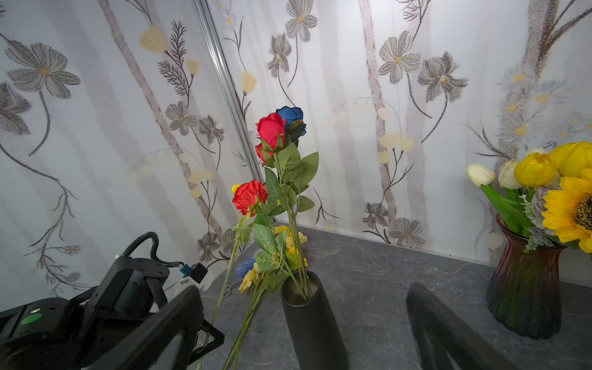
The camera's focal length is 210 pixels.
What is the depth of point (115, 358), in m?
0.059
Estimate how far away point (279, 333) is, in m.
0.529
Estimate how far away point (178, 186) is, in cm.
70.1
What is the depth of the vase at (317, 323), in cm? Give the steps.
True span: about 8.2 cm
Edges: (289, 332), (334, 318)
Apparent span = sqrt((334 - 289)^2 + (332 - 318)^2) = 47 px
Depth = focal length * true span / apparent span = 210 * 8.2 / 47 = 36.6 cm
